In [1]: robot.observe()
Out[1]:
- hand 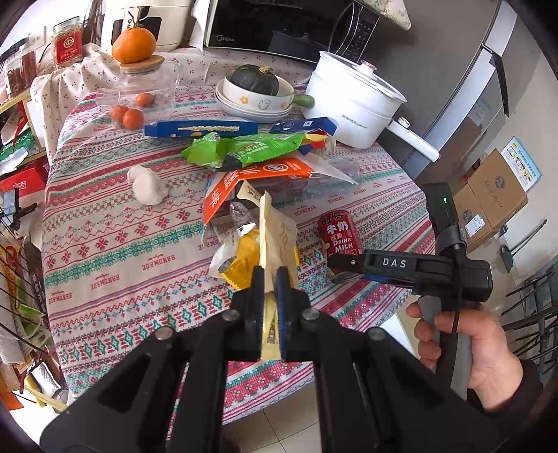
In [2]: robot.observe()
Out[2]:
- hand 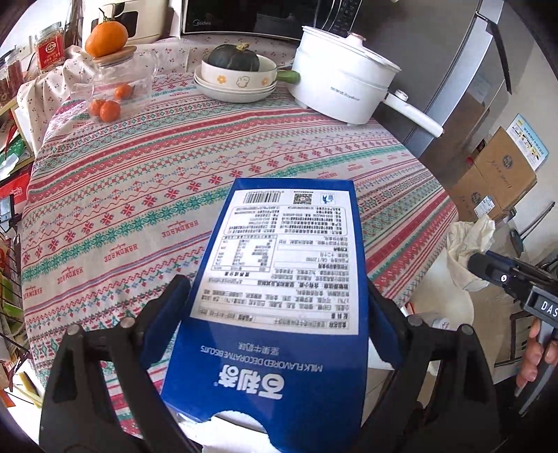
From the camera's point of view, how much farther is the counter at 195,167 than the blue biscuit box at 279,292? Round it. around 16 cm
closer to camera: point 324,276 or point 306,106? point 324,276
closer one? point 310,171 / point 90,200 point 90,200
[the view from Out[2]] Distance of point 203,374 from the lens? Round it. around 7 cm
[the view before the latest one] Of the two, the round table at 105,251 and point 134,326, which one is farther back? the round table at 105,251
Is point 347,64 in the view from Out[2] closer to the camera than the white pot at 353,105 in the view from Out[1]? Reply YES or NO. YES
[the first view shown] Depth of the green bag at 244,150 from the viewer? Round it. around 20 cm
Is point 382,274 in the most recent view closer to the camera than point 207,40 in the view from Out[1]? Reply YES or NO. YES
